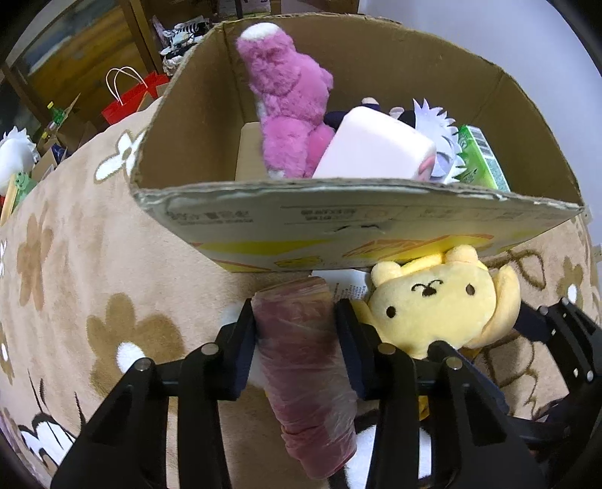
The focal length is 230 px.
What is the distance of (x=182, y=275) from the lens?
157mm

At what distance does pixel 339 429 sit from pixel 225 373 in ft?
0.271

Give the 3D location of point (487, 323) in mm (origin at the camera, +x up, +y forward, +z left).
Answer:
(-42, 88, -102)

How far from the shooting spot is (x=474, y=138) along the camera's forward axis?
0.406 ft

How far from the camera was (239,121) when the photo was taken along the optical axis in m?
0.176

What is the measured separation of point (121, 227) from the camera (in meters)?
0.168

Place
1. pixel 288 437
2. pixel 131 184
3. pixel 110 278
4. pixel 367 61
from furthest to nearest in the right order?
pixel 110 278
pixel 367 61
pixel 288 437
pixel 131 184

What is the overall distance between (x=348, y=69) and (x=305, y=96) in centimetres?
7.1

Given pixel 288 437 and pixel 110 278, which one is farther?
pixel 110 278

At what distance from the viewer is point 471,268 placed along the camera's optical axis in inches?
4.01

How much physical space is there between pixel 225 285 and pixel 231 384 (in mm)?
97

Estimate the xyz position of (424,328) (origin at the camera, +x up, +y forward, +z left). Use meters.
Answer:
(-0.043, 0.101, -0.065)

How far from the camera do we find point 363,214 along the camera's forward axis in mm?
65

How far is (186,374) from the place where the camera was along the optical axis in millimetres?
62

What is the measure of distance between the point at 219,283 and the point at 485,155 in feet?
0.711

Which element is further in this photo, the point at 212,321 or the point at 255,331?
the point at 212,321

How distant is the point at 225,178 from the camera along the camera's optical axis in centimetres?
14.5
